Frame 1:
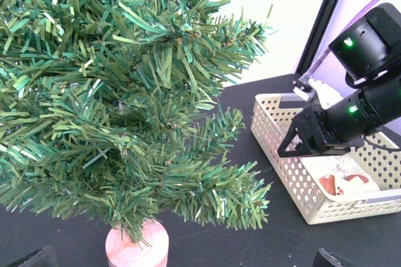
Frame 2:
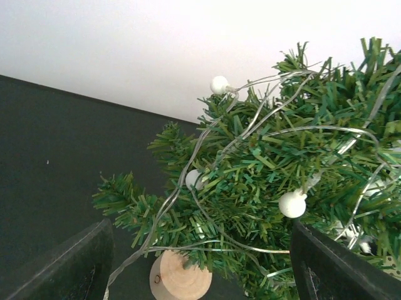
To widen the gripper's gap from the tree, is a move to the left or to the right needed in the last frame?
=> left
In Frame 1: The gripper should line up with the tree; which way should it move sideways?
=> left
